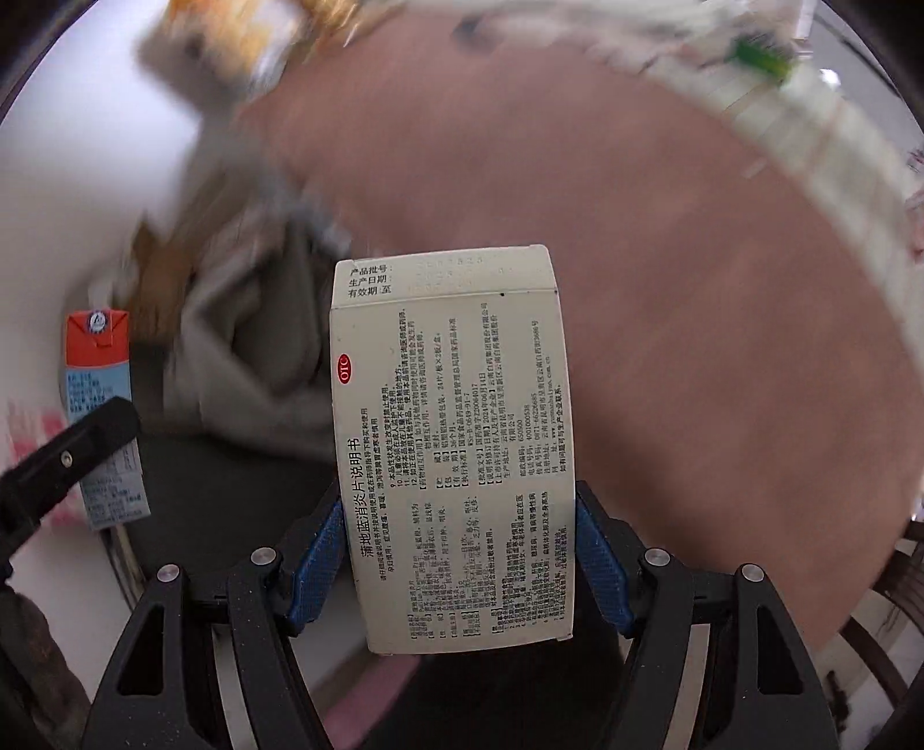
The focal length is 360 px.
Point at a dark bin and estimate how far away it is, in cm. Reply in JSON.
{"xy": [220, 473], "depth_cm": 56.5}
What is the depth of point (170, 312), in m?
0.467
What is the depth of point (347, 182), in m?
0.246
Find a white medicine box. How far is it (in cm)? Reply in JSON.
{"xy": [457, 439], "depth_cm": 9.5}
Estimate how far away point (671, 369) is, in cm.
17.6
